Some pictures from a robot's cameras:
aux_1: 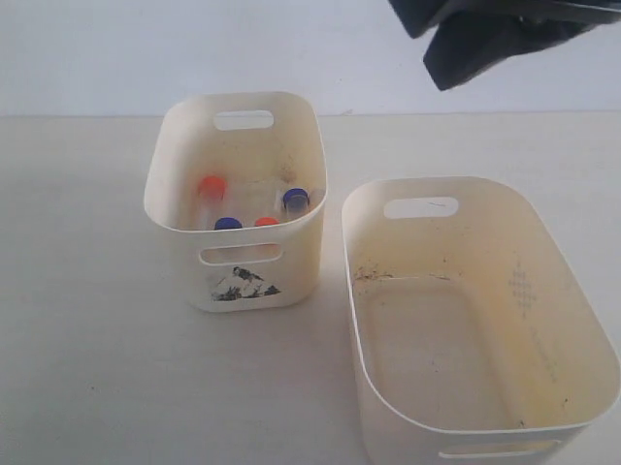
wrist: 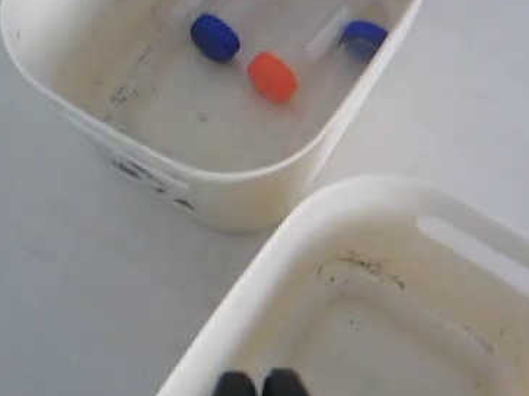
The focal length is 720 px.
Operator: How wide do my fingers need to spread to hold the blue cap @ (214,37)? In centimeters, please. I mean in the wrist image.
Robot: 3.6
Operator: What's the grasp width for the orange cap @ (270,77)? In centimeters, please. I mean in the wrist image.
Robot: 3.6
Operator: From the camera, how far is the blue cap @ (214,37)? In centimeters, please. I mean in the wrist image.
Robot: 48.4
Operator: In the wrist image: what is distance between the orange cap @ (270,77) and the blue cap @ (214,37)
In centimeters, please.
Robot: 4.8
